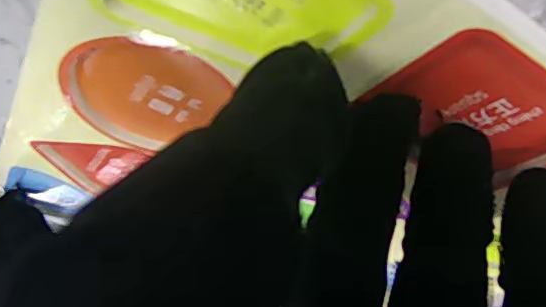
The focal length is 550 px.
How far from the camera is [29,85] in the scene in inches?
6.13

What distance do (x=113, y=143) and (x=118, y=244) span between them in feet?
0.372

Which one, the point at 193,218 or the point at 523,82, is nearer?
the point at 193,218

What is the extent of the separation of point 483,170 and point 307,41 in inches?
1.99

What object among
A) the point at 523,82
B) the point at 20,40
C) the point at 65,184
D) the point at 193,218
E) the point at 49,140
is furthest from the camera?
the point at 65,184

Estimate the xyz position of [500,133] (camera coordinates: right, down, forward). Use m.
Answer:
(0.053, -0.005, 0.121)

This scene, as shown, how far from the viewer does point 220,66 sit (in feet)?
0.413

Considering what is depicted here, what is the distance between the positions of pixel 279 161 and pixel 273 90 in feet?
0.054

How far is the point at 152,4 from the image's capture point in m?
0.114

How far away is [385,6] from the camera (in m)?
0.098

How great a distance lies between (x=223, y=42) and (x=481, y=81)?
0.179 feet

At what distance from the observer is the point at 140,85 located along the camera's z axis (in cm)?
14.1

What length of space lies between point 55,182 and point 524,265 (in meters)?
0.162

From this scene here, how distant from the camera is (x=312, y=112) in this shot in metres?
0.083

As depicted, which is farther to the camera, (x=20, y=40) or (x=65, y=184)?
(x=65, y=184)

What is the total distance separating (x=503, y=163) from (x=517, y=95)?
0.028 metres

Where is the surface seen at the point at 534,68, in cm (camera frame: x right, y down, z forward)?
(5.2, -1.7, 10.1)

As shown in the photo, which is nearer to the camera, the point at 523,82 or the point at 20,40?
the point at 523,82

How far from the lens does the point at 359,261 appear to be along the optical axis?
114mm

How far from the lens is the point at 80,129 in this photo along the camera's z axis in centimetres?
17.0

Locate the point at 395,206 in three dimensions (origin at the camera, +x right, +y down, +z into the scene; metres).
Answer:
(0.028, 0.012, 0.120)

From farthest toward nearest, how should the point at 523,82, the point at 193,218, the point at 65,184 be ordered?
the point at 65,184 > the point at 523,82 > the point at 193,218

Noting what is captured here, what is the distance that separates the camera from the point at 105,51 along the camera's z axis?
0.434 ft
